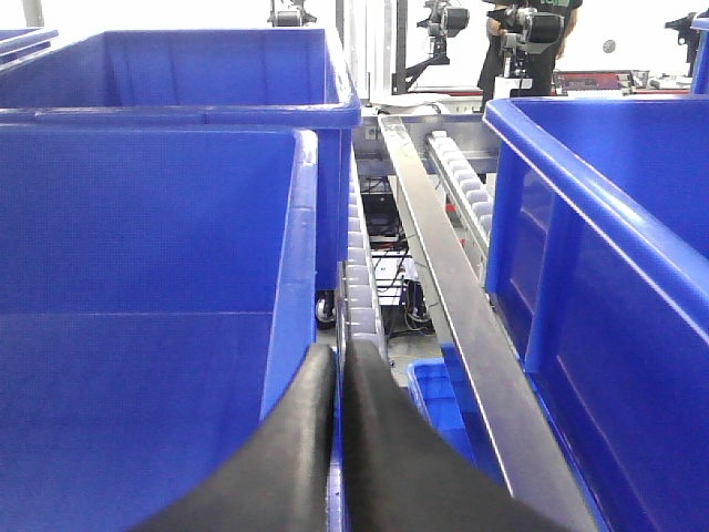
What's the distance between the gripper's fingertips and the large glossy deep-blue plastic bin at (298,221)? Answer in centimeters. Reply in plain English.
The large glossy deep-blue plastic bin at (298,221) is 16.6 cm away.
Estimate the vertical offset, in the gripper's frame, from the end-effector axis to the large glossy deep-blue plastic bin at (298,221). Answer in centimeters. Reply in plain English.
The up/down move of the end effector in its own frame that lines it up with the large glossy deep-blue plastic bin at (298,221) is 2.1 cm down.
